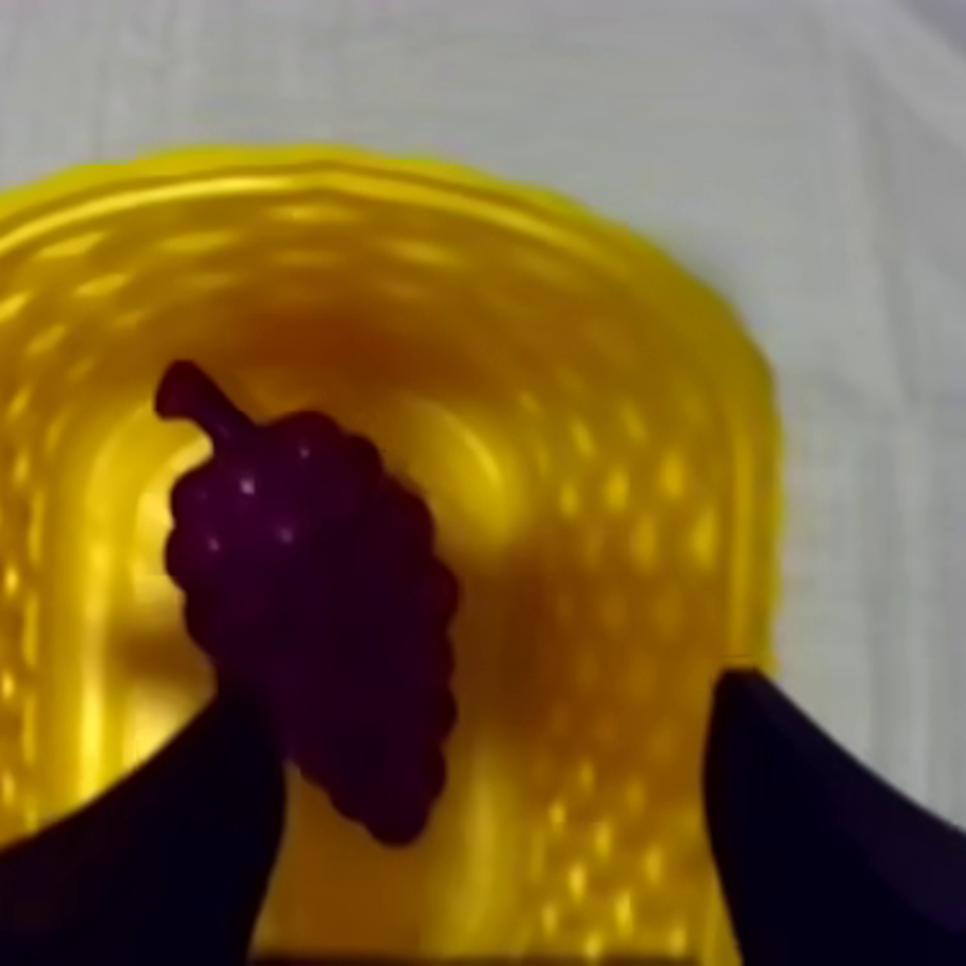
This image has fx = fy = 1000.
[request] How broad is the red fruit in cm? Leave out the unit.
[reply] 6.1
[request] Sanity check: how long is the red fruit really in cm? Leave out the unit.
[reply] 11.2
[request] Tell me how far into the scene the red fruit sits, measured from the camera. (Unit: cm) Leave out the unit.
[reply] 21.4
